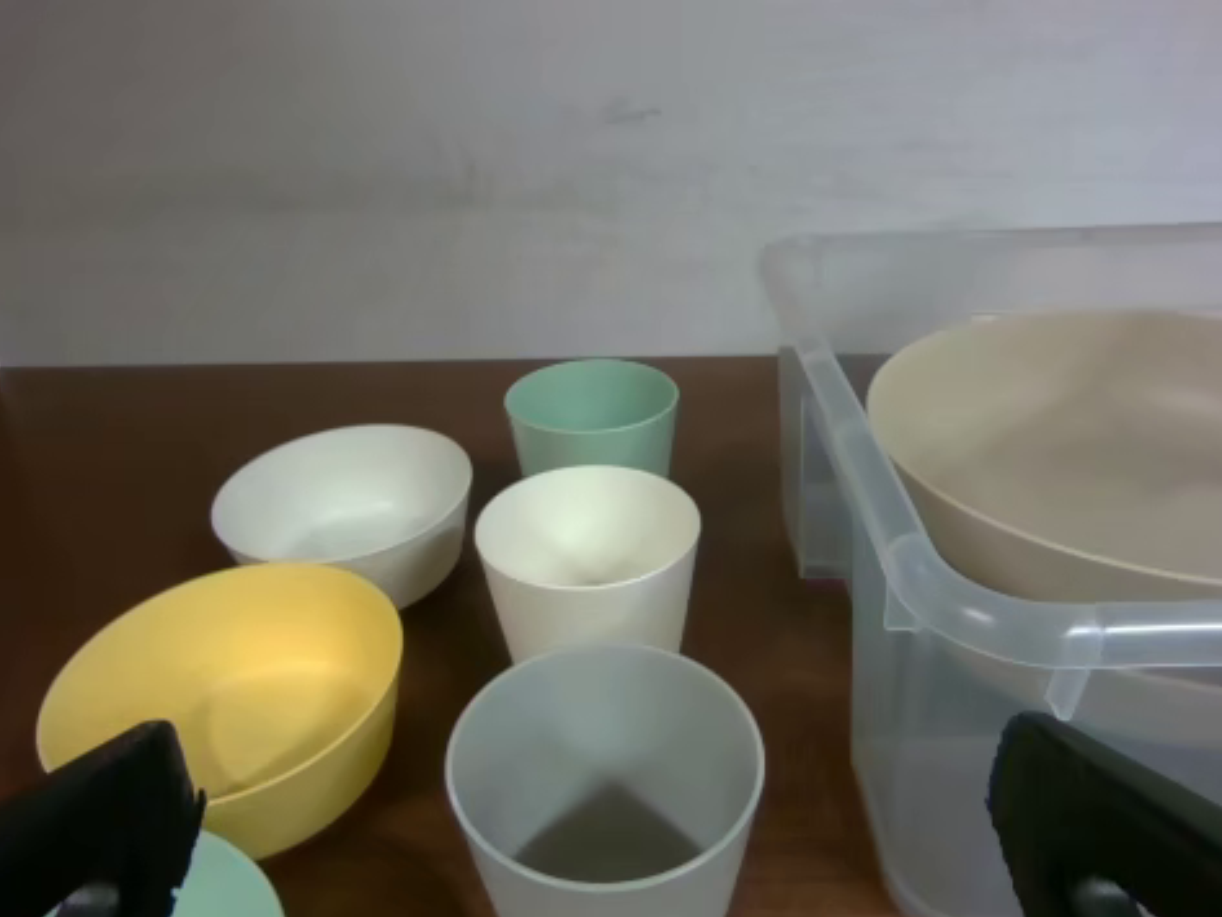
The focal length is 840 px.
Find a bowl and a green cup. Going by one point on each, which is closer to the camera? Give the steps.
Bowl: at (251, 657), depth ~ 34.3 cm
Green cup: at (590, 409), depth ~ 41.0 cm
Compare the depths: 34.3 < 41.0
Answer: bowl
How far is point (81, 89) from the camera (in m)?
0.57
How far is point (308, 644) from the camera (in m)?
0.34
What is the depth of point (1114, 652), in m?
0.17
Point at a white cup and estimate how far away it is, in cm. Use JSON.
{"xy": [585, 533], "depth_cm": 33.1}
